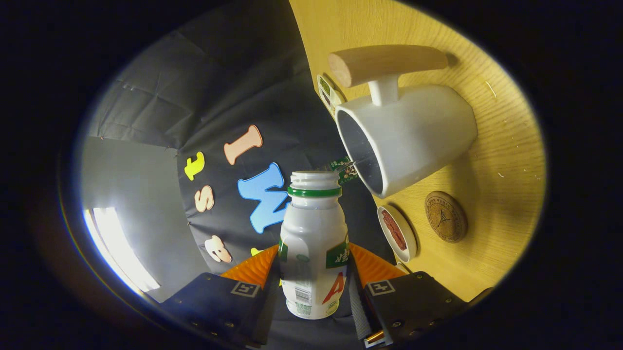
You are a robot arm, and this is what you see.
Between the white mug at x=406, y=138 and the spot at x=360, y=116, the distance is 1 in.
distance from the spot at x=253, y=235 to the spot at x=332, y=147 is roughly 28 in
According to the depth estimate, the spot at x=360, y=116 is 3 in from the camera.
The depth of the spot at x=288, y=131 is 34 in.
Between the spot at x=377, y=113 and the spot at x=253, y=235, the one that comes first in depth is the spot at x=377, y=113.
